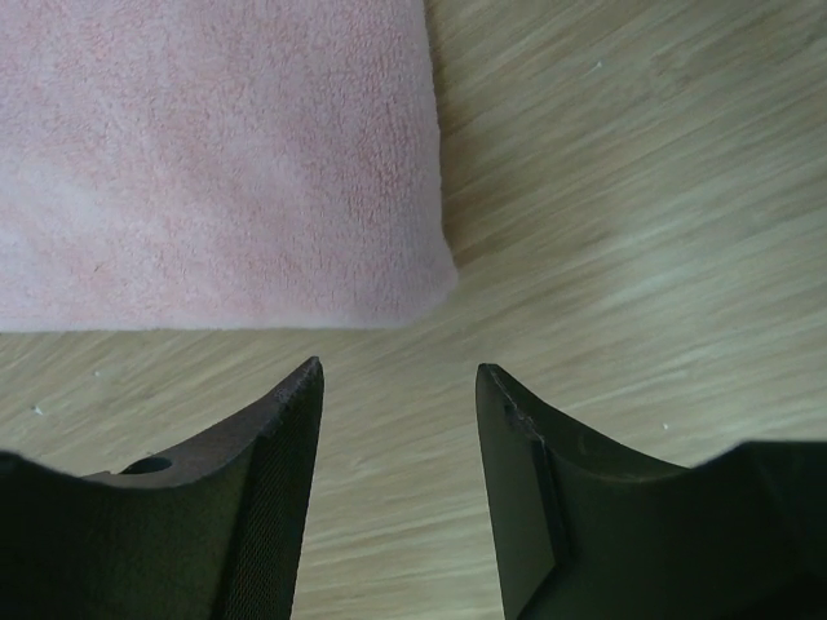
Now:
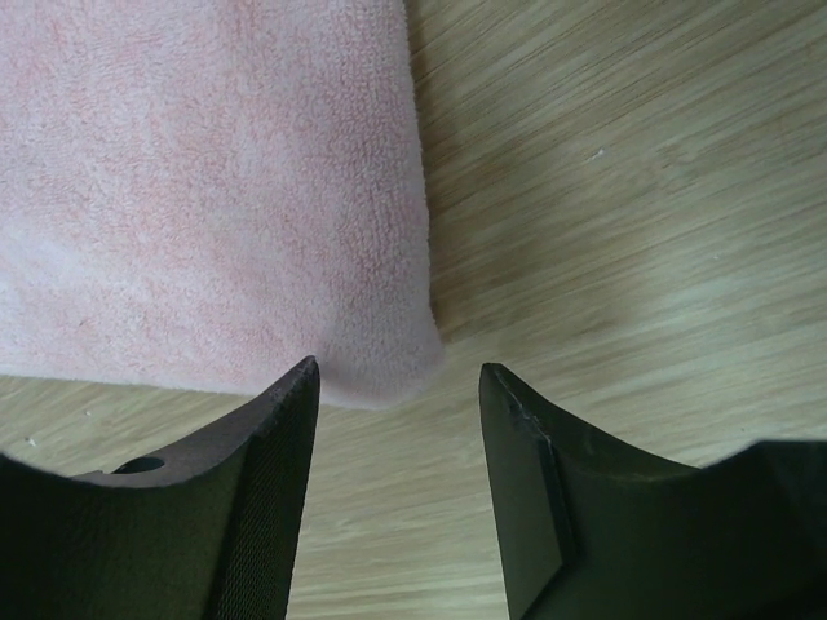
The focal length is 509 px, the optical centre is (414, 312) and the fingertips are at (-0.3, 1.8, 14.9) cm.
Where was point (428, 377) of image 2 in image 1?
[443, 291]
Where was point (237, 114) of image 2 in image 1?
[254, 39]
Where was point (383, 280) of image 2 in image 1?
[400, 193]
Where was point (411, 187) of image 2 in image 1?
[425, 103]
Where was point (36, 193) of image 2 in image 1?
[51, 133]
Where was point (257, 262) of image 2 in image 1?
[275, 189]
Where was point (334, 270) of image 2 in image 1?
[352, 187]
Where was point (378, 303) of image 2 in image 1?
[396, 216]
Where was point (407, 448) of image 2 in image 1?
[419, 378]
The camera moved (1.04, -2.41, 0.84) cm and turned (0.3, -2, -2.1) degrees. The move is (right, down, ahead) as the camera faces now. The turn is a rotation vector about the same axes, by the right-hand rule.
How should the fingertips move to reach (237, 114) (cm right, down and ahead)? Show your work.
In image 1: (254, 39)
Lens distortion: small
With the camera's turn undone = (254, 39) rotated by (-0.3, 2, 2.1) degrees = (284, 40)
Shift in y = 40 - 114 = -74 px
Pixels from centre = 40 - 312 = -272 px
Depth = (focal length * move down - pixels from centre * move ahead) / shift = (509 * (-2.41) - (-272) * 0.84) / (-74) = (-1226.69 - (-228.48)) / (-74) = -998.21 / (-74) = 13.5 cm
Right of the camera = (x - centre x) * depth / focal length = (237 - 414) * 13.5 / 509 = -4.7 cm
Down from the camera = (y - centre y) * depth / focal length = (114 - 312) * 13.5 / 509 = -5.3 cm
Offset = (right, down, depth) - fingertips = (-4.7, -5.3, 13.5) - (-0.3, 1.8, 14.9) = (-4.4, -7.1, -1.4) cm
Between the fingers? no
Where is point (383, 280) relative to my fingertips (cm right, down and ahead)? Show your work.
In image 1: (400, 193)
Lens distortion: small
With the camera's turn undone = (400, 193) rotated by (-0.3, 2, 2.1) degrees = (422, 196)
Shift in y = 196 - 280 = -84 px
Pixels from centre = 196 - 312 = -116 px
Depth = (focal length * move down - pixels from centre * move ahead) / shift = (509 * (-2.41) - (-116) * 0.84) / (-84) = (-1226.69 - (-97.44)) / (-84) = -1129.25 / (-84) = 13.4 cm
Right of the camera = (x - centre x) * depth / focal length = (383 - 414) * 13.4 / 509 = -0.8 cm
Down from the camera = (y - centre y) * depth / focal length = (280 - 312) * 13.4 / 509 = -0.8 cm
Offset = (right, down, depth) - fingertips = (-0.8, -0.8, 13.4) - (-0.3, 1.8, 14.9) = (-0.5, -2.6, -1.5) cm
Between the fingers? no
